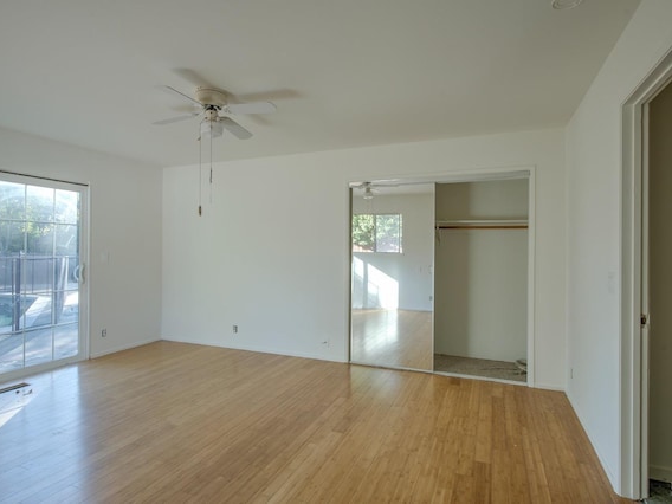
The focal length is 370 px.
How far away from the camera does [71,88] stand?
2.85 meters

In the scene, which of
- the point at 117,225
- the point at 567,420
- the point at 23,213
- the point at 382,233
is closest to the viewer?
the point at 567,420

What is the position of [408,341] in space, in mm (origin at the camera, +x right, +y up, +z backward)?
(1059, -1299, -5335)

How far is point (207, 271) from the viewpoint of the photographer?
216 inches

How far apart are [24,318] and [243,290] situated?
2.49 metres

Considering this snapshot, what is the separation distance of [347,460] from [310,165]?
3.49 m

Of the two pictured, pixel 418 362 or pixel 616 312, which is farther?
pixel 418 362

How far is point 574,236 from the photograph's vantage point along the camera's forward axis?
339cm

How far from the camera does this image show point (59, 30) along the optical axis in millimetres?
2091

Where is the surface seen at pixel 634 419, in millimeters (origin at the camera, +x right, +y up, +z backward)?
(1682, -943, -2073)

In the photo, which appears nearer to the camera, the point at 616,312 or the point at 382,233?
the point at 616,312

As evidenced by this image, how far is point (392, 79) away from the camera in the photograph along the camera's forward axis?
2721mm

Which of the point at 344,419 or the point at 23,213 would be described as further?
the point at 23,213

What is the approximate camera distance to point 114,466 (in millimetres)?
2387

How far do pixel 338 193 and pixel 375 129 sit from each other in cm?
105

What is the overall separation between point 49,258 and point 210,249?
191 cm

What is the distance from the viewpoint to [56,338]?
447 centimetres

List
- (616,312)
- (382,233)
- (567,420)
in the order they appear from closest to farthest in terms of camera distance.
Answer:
(616,312), (567,420), (382,233)

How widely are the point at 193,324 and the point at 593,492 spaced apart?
5.03 m

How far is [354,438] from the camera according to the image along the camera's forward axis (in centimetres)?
279

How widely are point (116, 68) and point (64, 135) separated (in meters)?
2.20

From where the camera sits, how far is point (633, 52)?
1974 mm

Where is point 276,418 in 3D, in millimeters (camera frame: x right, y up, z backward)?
(-506, -1409, -3102)
